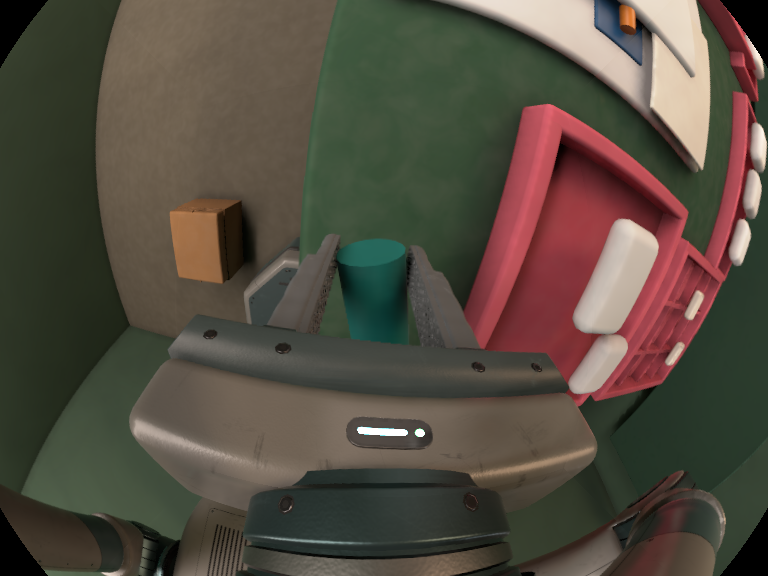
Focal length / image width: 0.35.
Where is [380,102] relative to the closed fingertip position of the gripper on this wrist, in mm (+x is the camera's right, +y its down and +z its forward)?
(5, -175, 35)

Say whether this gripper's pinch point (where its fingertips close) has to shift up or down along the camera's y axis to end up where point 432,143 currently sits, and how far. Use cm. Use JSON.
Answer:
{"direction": "up", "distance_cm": 13.6}

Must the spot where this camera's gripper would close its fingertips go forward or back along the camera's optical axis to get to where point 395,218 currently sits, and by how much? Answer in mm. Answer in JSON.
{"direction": "forward", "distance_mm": 104}

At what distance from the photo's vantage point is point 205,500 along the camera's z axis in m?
0.292

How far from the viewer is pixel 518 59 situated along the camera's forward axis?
0.683 feet

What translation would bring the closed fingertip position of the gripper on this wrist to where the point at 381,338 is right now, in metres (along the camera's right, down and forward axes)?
(0.007, 0.063, -0.018)

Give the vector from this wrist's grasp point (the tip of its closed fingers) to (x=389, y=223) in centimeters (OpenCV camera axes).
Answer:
(1.5, -5.1, 10.7)

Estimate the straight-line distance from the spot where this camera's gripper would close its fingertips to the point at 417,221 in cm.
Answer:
13.0

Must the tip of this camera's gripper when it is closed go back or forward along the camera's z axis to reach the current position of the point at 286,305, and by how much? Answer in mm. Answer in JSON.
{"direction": "back", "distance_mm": 100}

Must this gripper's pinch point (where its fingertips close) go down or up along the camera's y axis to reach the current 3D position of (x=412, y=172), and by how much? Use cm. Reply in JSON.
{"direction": "up", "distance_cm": 10.5}

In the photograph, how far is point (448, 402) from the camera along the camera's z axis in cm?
6.2

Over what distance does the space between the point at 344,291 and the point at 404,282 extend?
0.041m

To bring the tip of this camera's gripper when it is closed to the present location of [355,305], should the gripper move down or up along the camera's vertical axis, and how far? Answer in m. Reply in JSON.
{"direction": "down", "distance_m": 0.038}

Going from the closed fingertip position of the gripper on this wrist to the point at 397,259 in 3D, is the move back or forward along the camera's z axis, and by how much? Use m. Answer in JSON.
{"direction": "back", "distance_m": 0.041}

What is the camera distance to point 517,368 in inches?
3.07

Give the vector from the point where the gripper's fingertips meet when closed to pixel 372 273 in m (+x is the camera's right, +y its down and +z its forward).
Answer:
(0.001, 0.018, -0.044)

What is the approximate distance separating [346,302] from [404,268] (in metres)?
0.047

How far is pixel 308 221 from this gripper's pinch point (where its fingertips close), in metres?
0.141

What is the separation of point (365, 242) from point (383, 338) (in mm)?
72

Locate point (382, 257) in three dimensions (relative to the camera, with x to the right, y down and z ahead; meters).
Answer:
(-0.001, -0.019, 0.169)
